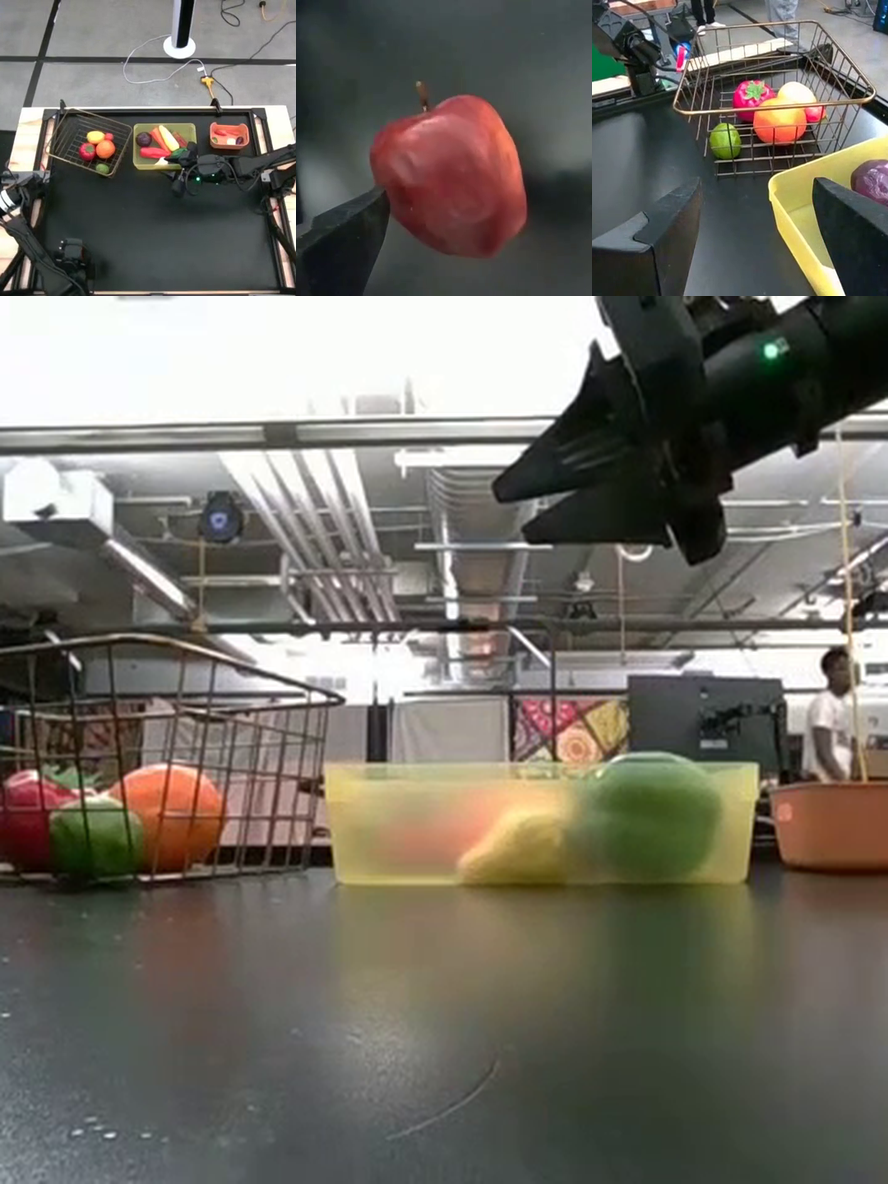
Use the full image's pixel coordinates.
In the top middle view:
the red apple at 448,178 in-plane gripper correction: Left 1.8 centimetres, then up 0.6 centimetres.
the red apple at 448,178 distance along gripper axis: 0.6 centimetres.
